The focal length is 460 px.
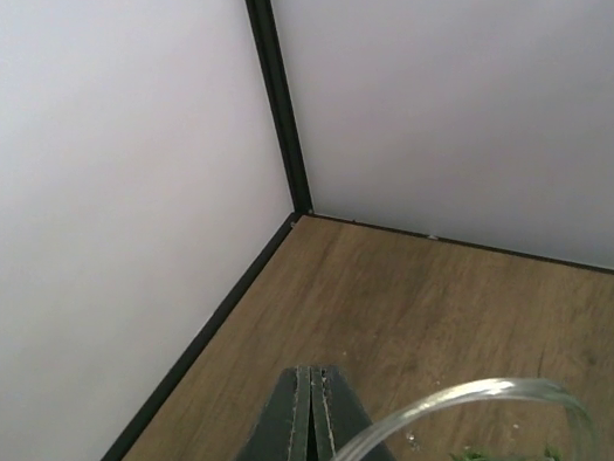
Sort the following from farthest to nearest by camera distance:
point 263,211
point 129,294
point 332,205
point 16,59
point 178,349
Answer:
point 332,205 > point 263,211 > point 178,349 > point 129,294 > point 16,59

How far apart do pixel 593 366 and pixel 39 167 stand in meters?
0.69

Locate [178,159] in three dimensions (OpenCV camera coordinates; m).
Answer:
(-0.181, -0.099, 0.643)

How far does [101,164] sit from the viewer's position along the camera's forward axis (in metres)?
0.53

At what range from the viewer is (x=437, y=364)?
615 millimetres

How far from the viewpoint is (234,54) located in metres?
0.71

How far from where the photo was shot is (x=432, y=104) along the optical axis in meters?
0.71

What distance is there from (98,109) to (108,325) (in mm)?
270

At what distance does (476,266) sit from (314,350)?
294mm

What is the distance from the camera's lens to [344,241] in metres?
0.83

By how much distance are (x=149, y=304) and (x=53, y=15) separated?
14.72 inches

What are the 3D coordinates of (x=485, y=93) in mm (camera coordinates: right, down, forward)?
(259, -199, 658)

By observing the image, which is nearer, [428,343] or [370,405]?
[370,405]

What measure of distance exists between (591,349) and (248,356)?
0.47m

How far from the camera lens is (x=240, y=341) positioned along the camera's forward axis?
0.71 meters

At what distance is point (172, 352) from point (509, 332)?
1.627ft

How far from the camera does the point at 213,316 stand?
0.78m

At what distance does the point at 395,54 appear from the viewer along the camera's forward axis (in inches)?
26.95

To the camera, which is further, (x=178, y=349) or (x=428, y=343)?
(x=178, y=349)

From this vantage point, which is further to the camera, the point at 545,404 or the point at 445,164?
the point at 445,164

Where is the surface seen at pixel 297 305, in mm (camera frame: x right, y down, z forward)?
(-15, 121, 737)

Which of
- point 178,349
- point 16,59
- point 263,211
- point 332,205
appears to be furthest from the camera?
point 332,205

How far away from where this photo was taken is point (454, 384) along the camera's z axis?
590 mm
